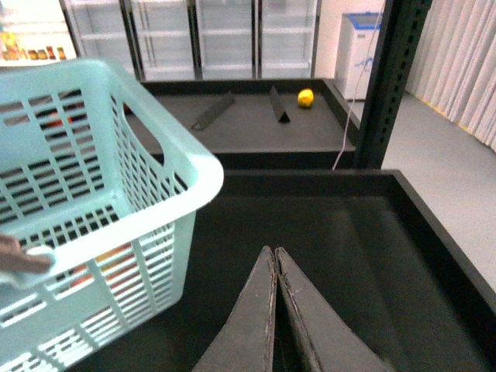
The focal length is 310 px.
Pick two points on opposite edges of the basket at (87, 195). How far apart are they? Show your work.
Actual size ≈ 28.8 cm
Edges: (111, 63), (111, 339)
Size in pixels = 339 − 63 = 276 px
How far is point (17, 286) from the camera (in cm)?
14.7
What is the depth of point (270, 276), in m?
0.081
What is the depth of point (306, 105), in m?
1.312
